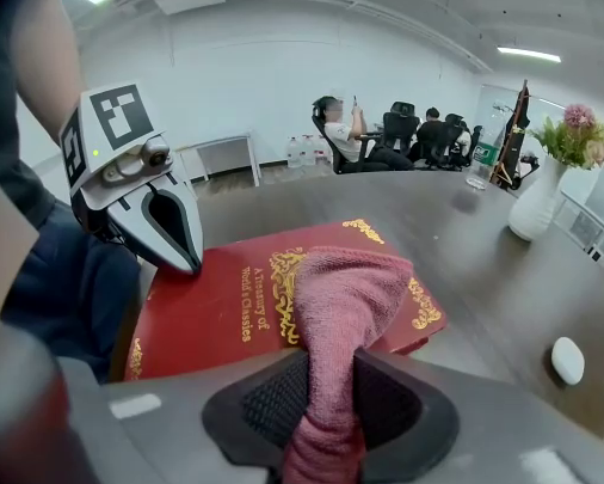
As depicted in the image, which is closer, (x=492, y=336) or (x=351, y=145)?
(x=492, y=336)

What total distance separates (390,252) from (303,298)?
0.12 m

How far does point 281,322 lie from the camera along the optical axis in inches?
5.26

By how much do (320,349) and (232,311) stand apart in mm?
91

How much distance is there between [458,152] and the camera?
91.42 inches

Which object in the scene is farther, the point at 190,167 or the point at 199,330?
the point at 190,167

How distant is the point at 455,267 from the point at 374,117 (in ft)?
11.96

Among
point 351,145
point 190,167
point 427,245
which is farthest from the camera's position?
point 190,167

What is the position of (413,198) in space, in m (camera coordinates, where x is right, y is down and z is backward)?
(0.269, -0.112, -0.387)

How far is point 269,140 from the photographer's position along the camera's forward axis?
9.321ft

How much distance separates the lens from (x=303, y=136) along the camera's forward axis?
9.366ft

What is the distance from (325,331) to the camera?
0.09 m

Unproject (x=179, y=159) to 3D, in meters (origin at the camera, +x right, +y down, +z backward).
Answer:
(-1.535, -1.034, -2.014)

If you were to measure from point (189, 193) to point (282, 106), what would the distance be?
316.9cm

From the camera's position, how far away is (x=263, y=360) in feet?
0.27

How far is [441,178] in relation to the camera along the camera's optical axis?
0.52m

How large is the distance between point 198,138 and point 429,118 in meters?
3.63

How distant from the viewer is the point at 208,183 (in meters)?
2.83

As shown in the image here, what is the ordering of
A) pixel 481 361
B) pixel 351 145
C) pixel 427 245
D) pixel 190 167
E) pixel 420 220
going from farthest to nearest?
pixel 190 167, pixel 351 145, pixel 420 220, pixel 427 245, pixel 481 361

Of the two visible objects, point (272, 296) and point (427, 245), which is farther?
point (427, 245)

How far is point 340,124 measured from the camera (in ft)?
5.03

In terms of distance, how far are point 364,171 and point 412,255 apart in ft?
5.56

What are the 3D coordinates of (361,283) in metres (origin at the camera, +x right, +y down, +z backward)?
(0.036, 0.026, -0.105)
